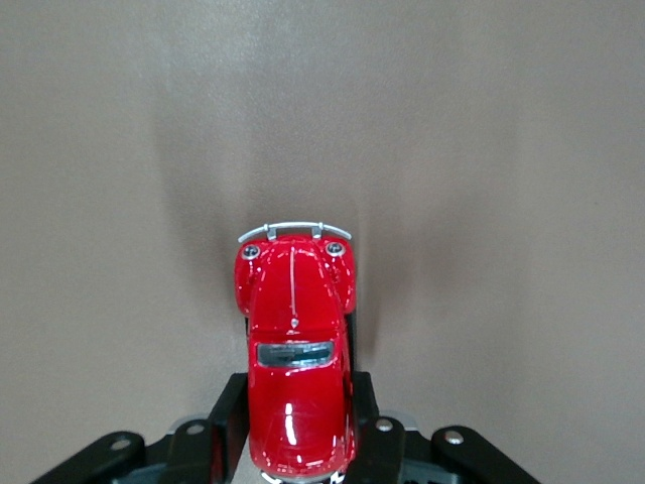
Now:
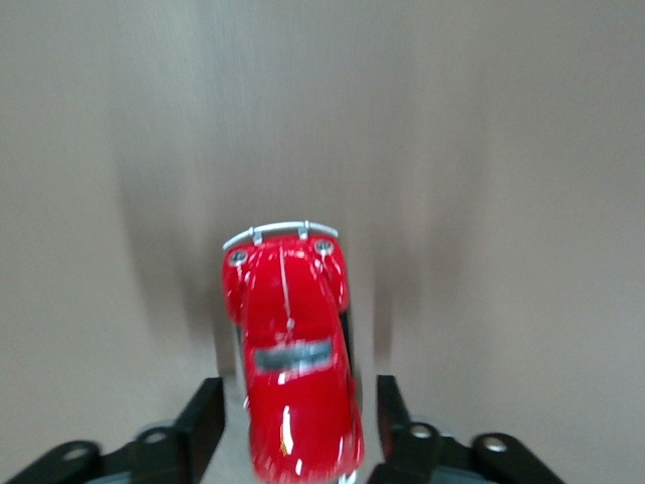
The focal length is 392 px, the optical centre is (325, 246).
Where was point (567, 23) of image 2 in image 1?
[595, 322]
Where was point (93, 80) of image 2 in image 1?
[165, 370]
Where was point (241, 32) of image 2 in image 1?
hidden
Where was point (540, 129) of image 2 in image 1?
[562, 409]
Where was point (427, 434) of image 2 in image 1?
on the gripper
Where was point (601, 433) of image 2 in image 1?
out of view
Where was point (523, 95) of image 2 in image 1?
[547, 381]
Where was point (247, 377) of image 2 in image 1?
moved
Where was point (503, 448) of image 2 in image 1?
on the gripper
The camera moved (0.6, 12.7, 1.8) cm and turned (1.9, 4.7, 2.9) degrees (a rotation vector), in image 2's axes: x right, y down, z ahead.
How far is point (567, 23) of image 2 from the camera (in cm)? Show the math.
Match in image 1: (595, 322)
Lens distortion: small
With the camera's turn undone = (595, 322) rotated by (-1.9, -4.7, -2.9) degrees = (555, 319)
Disparity in y = 319 - 23 = 296 px
Pixels from centre = 319 - 246 = 73 px
Depth = (focal length · move down - pixels from centre · move ahead) / disparity = (392 · 12.7 - 73 · 1.8) / 296 = (4978.4 - 131.4) / 296 = 4847 / 296 = 16.4 cm
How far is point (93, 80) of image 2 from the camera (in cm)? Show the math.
Match in image 1: (165, 370)
Lens distortion: small
With the camera's turn undone = (165, 370) rotated by (-1.9, -4.7, -2.9) degrees = (131, 399)
Disparity in y = 399 - 80 = 319 px
Pixels from centre = 399 - 246 = 153 px
Depth = (focal length · move down - pixels from centre · move ahead) / disparity = (392 · 12.7 - 153 · 1.8) / 319 = (4978.4 - 275.4) / 319 = 4703 / 319 = 14.7 cm
